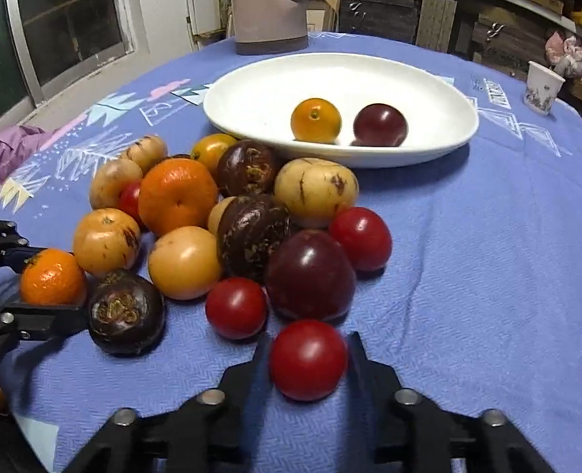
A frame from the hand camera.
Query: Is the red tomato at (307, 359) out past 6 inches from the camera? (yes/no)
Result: no
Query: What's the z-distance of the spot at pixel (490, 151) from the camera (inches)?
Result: 9.1 inches
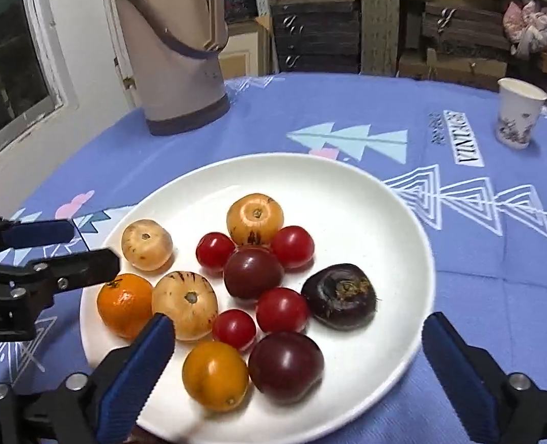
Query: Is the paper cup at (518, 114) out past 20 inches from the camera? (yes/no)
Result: no
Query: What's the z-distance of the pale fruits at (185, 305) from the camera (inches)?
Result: 7.1 inches
